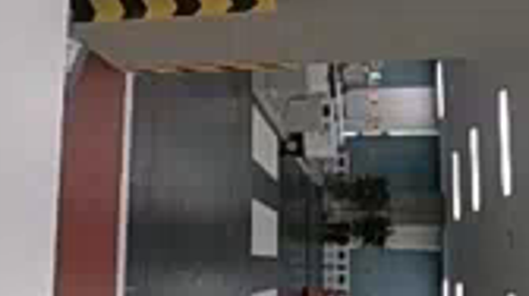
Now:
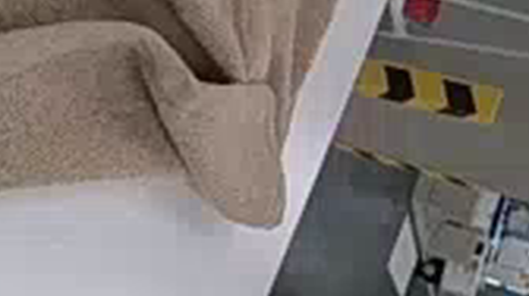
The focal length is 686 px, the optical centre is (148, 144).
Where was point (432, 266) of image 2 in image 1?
[293, 141]
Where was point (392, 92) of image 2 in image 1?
[181, 9]
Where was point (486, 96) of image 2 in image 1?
out of view
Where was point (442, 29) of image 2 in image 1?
out of view
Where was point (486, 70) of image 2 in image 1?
out of view
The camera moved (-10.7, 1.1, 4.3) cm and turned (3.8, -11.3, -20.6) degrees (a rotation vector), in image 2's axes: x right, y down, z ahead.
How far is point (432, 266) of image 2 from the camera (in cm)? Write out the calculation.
In image 1: (293, 141)
Lens distortion: small
Without the rotation = (293, 141) rotated by (-3.8, 11.3, 20.6) degrees = (423, 267)
Disparity in x = 423 - 432 = -9 px, too small to triangulate
Depth ≈ 865.6 cm
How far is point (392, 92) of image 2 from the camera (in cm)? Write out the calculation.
In image 1: (181, 9)
Lens distortion: small
Without the rotation = (181, 9) rotated by (-3.8, 11.3, 20.6) degrees = (355, 96)
Disparity in x = 355 - 392 = -37 px
Pixels from centre = 355 - 148 = 207 px
Depth = (focal length · move right - pixels from centre · move ahead) / disparity = (686 · (-10.7) - 207 · 4.3) / (-37) = (-7340.2 - 890.1) / (-37) = -8230.3 / (-37) = 222.4 cm
